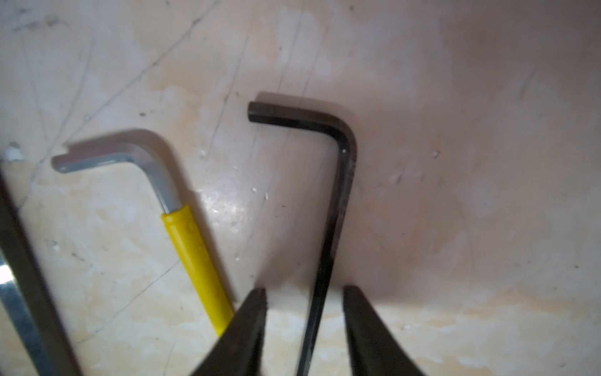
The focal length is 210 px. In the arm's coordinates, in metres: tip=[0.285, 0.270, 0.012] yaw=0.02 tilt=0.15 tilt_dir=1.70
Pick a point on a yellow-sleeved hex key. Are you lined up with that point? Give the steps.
Yellow-sleeved hex key: at (196, 253)
Where the gripper would land: (301, 301)
Error right in the picture ≈ -0.042 m
Error up in the picture ≈ 0.029 m
Picture right, in the arm's axes = (cos(yaw), sin(yaw)) = (cos(0.02), sin(0.02)) = (1.000, 0.020)
Picture up, in the arm's axes = (-sin(yaw), cos(yaw)) = (-0.020, 1.000)
Move = error right × picture right + error up × picture up = -0.042 × (1.000, 0.020) + 0.029 × (-0.020, 1.000) = (-0.043, 0.028) m
New position = tip + move = (0.285, 0.270) + (-0.043, 0.028) = (0.242, 0.298) m
Length of the move = √((-0.043)² + 0.028²) = 0.051 m
Lined up (within 0.02 m)? 0.051 ≥ 0.02, so no
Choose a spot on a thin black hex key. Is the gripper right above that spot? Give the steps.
Thin black hex key: at (339, 208)
Where the gripper would land: (301, 301)
Error right in the picture ≈ 0.014 m
Error up in the picture ≈ 0.046 m
Picture right, in the arm's axes = (cos(yaw), sin(yaw)) = (cos(0.02), sin(0.02)) = (1.000, 0.020)
Picture up, in the arm's axes = (-sin(yaw), cos(yaw)) = (-0.020, 1.000)
Move = error right × picture right + error up × picture up = 0.014 × (1.000, 0.020) + 0.046 × (-0.020, 1.000) = (0.013, 0.046) m
New position = tip + move = (0.285, 0.270) + (0.013, 0.046) = (0.298, 0.316) m
Length of the move = √(0.013² + 0.046²) = 0.048 m
Lined up (within 0.02 m)? 0.048 ≥ 0.02, so no
